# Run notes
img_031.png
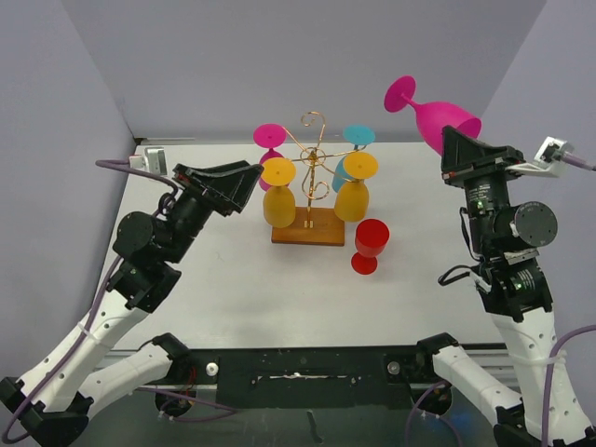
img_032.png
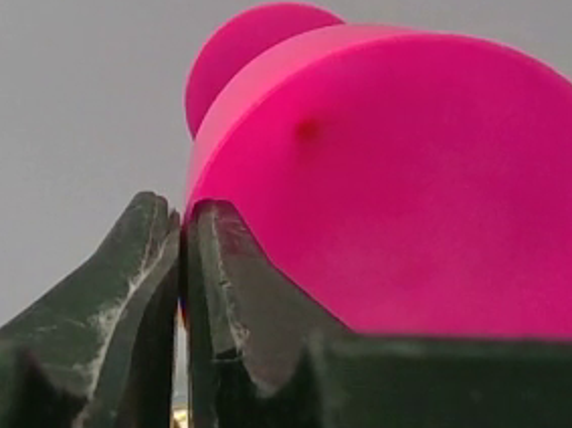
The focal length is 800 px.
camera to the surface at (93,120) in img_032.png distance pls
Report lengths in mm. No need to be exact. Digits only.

782

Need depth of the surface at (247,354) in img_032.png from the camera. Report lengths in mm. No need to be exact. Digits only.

78

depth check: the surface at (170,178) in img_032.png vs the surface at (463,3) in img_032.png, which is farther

surface at (170,178) in img_032.png

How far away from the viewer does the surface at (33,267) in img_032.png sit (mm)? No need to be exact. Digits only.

955

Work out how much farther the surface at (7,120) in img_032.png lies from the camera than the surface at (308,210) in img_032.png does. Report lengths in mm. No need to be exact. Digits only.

645

